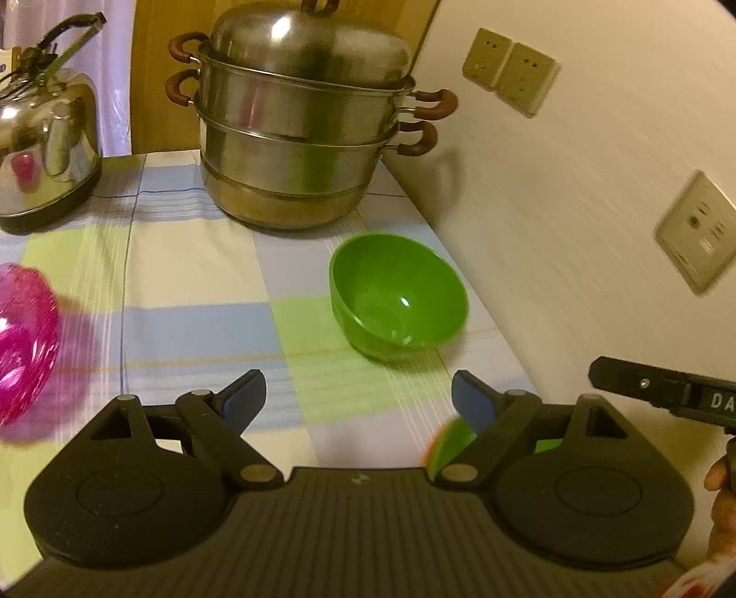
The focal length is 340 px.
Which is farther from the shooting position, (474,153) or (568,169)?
(474,153)

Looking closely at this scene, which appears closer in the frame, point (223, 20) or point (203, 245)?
point (223, 20)

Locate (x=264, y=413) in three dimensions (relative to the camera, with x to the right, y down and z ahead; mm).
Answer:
(-86, 111, 291)

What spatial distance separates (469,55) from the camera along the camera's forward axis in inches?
16.85

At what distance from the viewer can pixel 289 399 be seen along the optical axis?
1.009 ft

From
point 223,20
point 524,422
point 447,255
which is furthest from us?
point 447,255

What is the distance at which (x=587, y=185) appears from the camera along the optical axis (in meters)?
0.313

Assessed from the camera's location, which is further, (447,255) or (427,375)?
(447,255)

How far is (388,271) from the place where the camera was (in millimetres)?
398

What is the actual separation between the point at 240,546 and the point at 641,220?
15.51 inches

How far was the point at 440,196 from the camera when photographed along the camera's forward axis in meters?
0.550

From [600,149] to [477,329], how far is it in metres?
0.279

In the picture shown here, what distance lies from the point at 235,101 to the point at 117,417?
347mm

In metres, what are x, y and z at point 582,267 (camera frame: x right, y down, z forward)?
(0.257, -0.028, 0.333)

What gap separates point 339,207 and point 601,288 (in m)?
0.341

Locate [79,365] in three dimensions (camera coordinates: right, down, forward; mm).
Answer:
(-278, 74, 252)

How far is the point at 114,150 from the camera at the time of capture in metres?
0.465

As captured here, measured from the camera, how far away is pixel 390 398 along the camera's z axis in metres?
0.338

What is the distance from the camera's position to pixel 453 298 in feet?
1.186

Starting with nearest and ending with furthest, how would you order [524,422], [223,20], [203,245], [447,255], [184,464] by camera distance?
[184,464]
[524,422]
[223,20]
[203,245]
[447,255]

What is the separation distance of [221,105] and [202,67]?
0.063 m

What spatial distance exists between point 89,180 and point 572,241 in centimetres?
65.7

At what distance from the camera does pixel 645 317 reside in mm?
262
